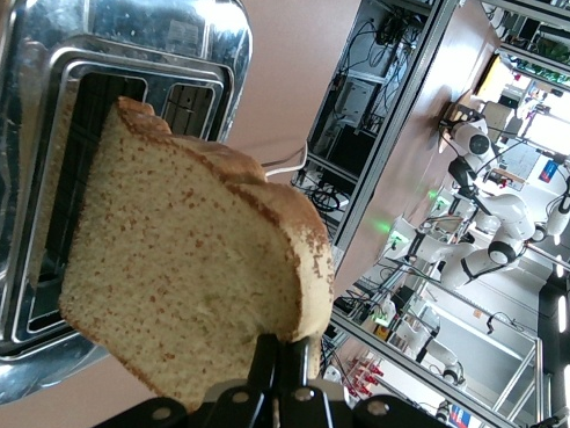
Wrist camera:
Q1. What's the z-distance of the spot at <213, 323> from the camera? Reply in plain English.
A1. The estimated depth of the spot at <213, 323> from the camera is 16.1 centimetres.

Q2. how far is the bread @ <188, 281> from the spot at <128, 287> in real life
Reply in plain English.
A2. The distance from the spot at <128, 287> to the bread @ <188, 281> is 3.7 centimetres.

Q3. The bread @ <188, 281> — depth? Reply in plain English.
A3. The camera is separated from the bread @ <188, 281> by 16.7 centimetres.

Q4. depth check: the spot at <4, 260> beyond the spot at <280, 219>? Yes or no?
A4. Yes.

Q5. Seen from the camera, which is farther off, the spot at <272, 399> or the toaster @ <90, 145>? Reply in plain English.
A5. Of the spot at <272, 399> and the toaster @ <90, 145>, the more distant from the viewpoint is the toaster @ <90, 145>.

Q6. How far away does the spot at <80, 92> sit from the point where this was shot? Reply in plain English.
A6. Looking through the camera, the spot at <80, 92> is about 20.1 centimetres away.

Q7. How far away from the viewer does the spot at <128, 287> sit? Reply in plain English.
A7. The spot at <128, 287> has a depth from the camera of 19.0 centimetres.

